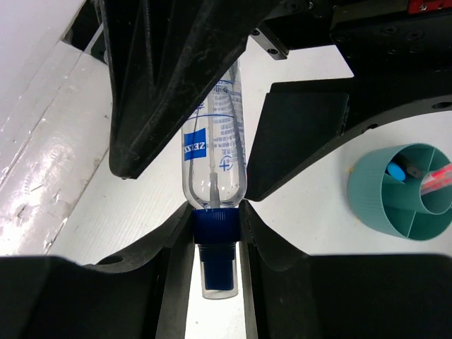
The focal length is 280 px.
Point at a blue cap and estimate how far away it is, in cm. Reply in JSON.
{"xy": [215, 225], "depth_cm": 12.8}
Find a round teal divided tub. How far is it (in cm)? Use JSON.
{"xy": [388, 204], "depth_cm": 44.9}
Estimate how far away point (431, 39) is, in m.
0.106
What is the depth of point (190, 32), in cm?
7.6
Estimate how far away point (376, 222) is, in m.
0.430
